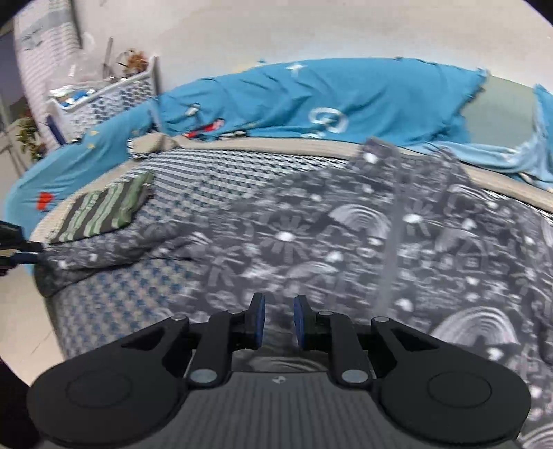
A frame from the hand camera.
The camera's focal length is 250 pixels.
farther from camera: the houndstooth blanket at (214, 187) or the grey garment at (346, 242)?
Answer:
The houndstooth blanket.
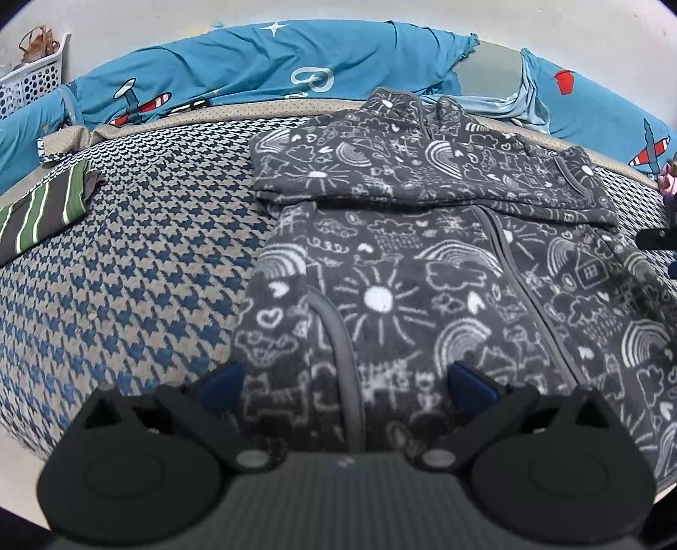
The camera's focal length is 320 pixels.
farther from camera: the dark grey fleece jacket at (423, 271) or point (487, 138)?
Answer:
Point (487, 138).
